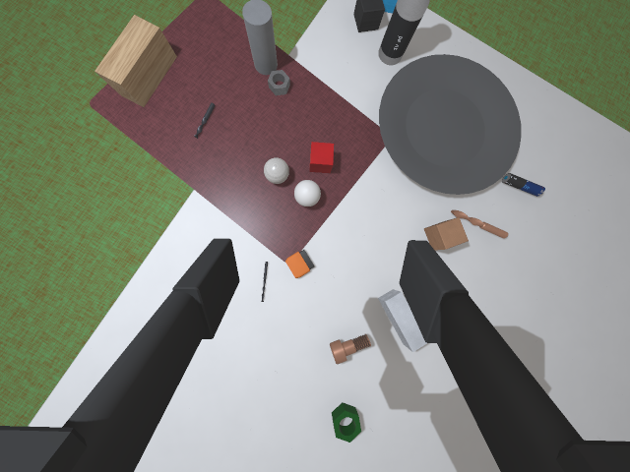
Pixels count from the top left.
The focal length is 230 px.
Between point column 304, row 90 and the bolt at pixel column 348, row 347, the one more in the foreground is the bolt at pixel column 348, row 347.
Along the camera's viewing axis, the block at pixel column 321, row 157 is 364 mm out.
In this image, the depth of the cube at pixel column 446, row 234 is roughly 361 mm.
